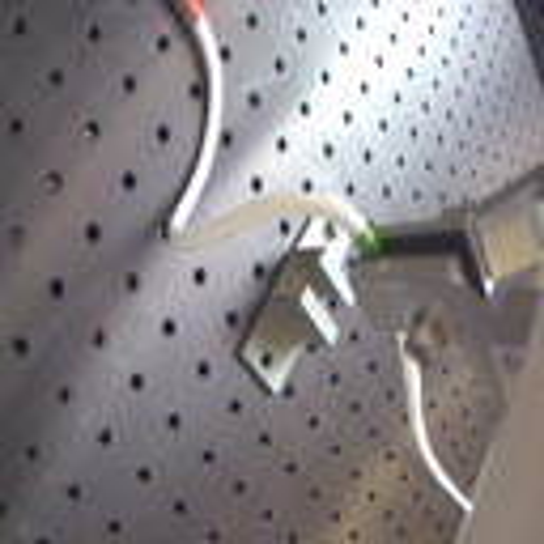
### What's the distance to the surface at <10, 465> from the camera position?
Approximately 160 mm.

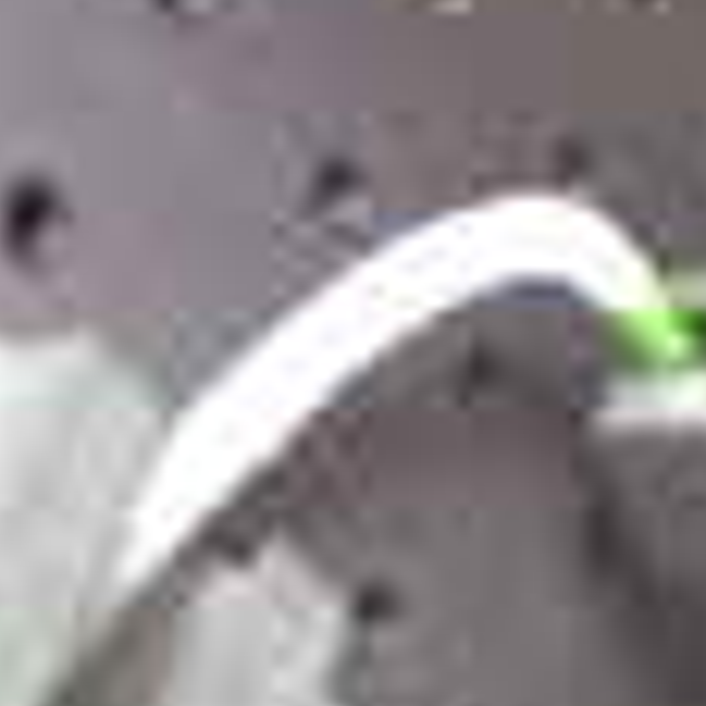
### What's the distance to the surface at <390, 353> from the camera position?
Approximately 138 mm.

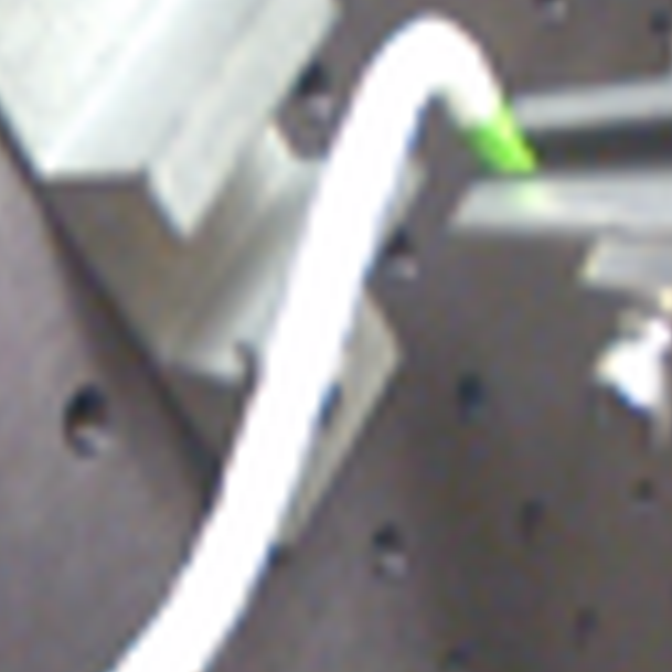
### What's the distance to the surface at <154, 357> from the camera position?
Approximately 140 mm.

